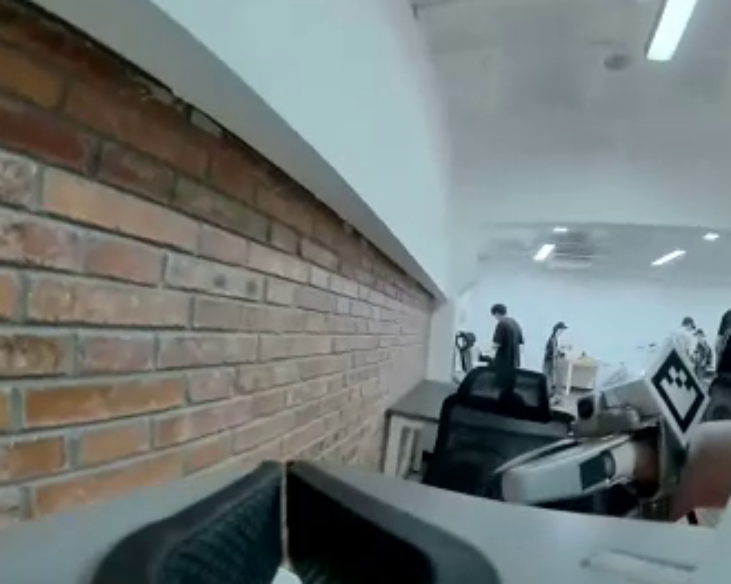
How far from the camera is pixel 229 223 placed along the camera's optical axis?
528 mm

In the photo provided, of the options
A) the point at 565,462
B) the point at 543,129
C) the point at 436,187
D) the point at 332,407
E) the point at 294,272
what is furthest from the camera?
the point at 543,129

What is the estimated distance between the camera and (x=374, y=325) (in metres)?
1.35

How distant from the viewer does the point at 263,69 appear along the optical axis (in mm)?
381

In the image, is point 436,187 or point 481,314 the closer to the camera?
point 436,187

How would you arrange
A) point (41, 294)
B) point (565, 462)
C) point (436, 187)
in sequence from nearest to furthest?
point (565, 462), point (41, 294), point (436, 187)

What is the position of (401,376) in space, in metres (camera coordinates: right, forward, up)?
(0.207, 1.884, -0.467)

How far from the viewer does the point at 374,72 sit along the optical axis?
2.763 ft

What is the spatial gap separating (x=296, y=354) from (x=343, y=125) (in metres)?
0.51

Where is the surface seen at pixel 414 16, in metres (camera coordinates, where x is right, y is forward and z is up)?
(0.336, 1.557, 1.448)

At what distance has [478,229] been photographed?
292.2 cm

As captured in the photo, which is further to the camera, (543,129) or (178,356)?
(543,129)

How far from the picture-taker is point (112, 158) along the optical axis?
12.32 inches

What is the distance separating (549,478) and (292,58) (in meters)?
0.58

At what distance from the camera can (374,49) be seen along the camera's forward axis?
2.785ft

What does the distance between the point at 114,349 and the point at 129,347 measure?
2.3 cm

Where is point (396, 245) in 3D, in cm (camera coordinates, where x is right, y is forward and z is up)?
(10.6, 114.8, 15.6)

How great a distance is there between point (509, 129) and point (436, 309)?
1.67 m

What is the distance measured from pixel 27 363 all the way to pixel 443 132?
8.557ft

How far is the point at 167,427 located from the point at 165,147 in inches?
16.03

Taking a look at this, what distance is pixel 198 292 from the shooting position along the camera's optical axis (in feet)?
1.53

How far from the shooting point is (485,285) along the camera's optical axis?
4.75 m

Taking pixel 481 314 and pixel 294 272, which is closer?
pixel 294 272
